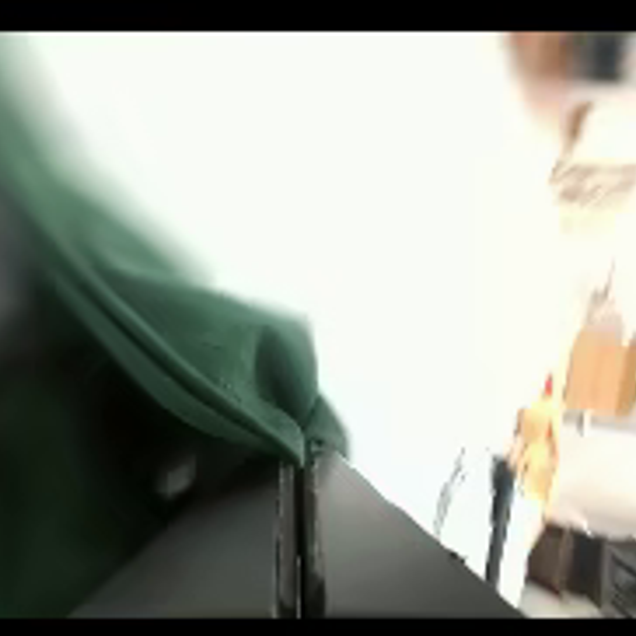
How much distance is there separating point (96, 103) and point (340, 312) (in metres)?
0.285

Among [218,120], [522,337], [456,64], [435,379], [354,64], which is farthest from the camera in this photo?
[522,337]

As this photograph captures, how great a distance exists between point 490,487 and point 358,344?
75.0cm

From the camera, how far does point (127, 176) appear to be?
12.04 inches

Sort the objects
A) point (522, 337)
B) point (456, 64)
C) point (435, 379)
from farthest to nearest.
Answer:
point (522, 337) > point (435, 379) > point (456, 64)

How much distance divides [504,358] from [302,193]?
759mm

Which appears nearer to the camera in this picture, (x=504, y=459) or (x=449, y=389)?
(x=449, y=389)

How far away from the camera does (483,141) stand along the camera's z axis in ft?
2.630

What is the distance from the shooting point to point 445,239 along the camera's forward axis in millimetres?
743

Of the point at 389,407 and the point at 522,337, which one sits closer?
the point at 389,407

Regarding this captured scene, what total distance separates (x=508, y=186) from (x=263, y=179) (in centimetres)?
60.6

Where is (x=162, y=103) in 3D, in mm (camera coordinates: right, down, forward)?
(-58, -80, 313)

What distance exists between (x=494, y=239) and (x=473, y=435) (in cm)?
26.0

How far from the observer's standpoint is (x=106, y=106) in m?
0.284

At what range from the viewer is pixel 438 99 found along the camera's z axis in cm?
63.6

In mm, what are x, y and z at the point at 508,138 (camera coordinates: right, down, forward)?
(203, -192, 902)

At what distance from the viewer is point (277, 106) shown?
39.9 centimetres

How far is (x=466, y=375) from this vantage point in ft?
3.079

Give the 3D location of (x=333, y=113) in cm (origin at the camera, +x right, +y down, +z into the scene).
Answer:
(0.9, -11.2, 46.1)

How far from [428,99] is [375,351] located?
0.187 metres

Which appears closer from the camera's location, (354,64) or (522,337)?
(354,64)

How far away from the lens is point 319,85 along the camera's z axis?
436 mm

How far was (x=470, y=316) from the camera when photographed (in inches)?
35.39
